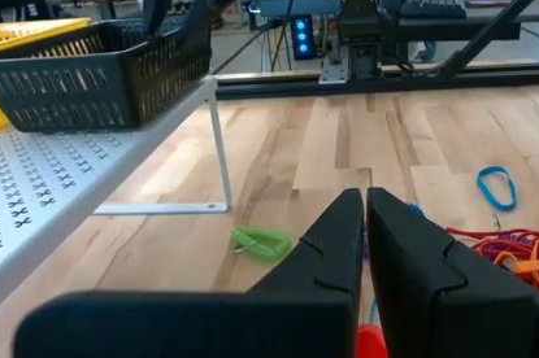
Q: Would shoving the white rack near (7, 188) leftward bring it closer to the middle of the picture?
[A] yes
[B] no
A: B
Q: Is a right pan the correct fix for the white rack near (7, 188) being off-centre?
[A] no
[B] yes
A: A
